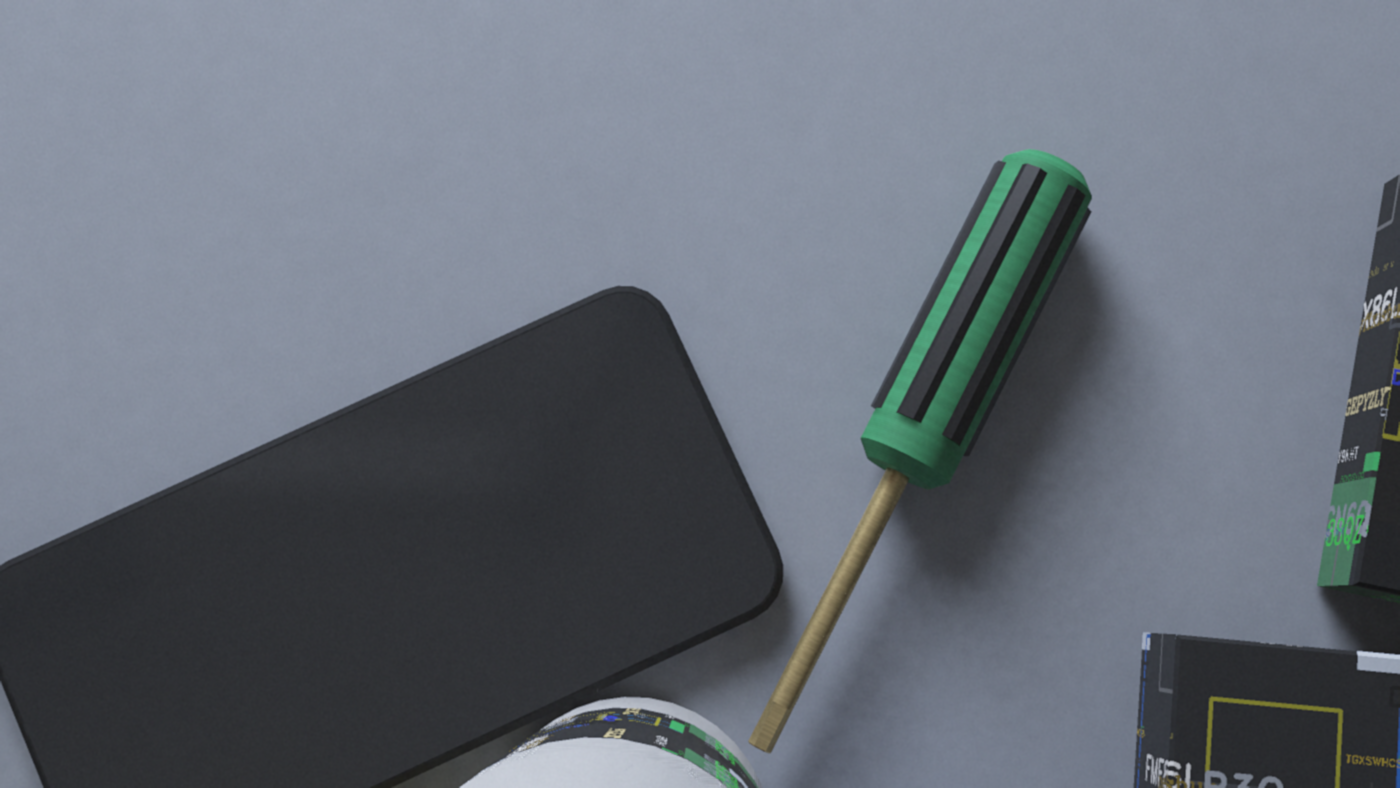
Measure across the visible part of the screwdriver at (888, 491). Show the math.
Real span ≈ 13.7 cm
Endpoints: (757, 747), (1059, 158)
Span in pixels = √((1059 - 757)² + (747 - 158)²) = 662 px
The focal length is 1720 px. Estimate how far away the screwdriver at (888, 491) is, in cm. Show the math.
Distance from the camera = focal length × real span / span in pixels = 1720 × 13.7 / 662 = 35.6 cm
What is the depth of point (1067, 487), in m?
0.371
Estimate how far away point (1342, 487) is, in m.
0.364
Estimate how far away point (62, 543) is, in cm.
36.3
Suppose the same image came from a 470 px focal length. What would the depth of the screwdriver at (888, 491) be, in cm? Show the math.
Distance from the camera = focal length × real span / span in pixels = 470 × 13.7 / 662 = 9.7 cm
